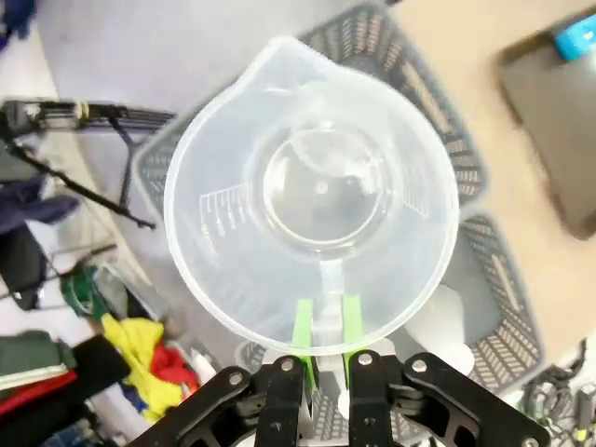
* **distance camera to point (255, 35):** 126.4cm
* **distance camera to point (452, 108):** 27.5cm
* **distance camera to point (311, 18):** 121.2cm
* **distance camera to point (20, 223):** 111.5cm
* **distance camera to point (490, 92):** 37.2cm
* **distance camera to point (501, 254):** 29.9cm
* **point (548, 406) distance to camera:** 53.9cm
